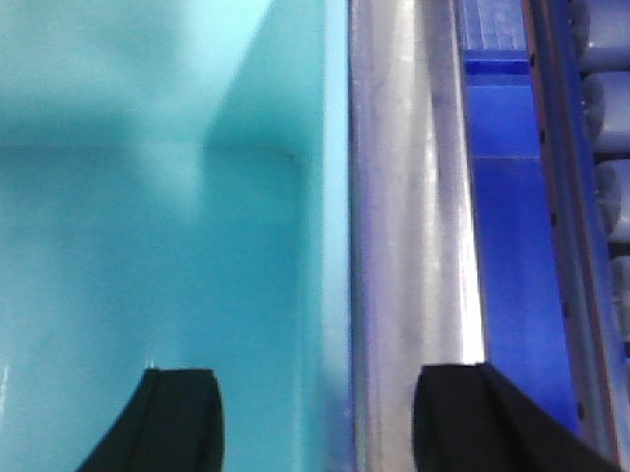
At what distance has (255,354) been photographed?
218 millimetres

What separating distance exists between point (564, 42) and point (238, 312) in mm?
162

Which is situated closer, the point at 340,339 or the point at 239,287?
the point at 340,339

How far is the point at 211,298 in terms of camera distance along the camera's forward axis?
0.217m

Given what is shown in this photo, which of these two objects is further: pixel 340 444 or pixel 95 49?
pixel 95 49

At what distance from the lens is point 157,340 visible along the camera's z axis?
21.0 centimetres

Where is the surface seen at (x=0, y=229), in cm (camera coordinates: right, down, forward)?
(-10.7, -0.2, 22.0)

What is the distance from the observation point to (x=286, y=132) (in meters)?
0.229

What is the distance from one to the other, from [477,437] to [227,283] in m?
0.138

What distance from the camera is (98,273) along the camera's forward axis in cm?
21.7

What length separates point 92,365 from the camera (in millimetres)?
207

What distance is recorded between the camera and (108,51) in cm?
21.2

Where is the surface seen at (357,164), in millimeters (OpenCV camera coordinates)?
(14, -24, 216)

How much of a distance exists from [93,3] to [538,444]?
0.180 meters

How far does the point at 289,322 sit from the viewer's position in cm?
22.3

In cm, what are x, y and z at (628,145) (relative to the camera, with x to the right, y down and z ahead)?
(11.2, -3.2, 23.2)

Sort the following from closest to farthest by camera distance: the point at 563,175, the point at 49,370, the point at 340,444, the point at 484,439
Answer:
the point at 484,439 → the point at 340,444 → the point at 49,370 → the point at 563,175

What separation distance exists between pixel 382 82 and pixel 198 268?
0.299 ft

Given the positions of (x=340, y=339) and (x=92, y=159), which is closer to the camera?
(x=340, y=339)

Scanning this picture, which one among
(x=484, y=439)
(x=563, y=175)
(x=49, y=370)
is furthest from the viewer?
(x=563, y=175)

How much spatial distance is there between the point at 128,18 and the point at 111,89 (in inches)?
1.05

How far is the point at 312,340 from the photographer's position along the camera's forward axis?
0.142 metres

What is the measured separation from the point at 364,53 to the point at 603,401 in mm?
141
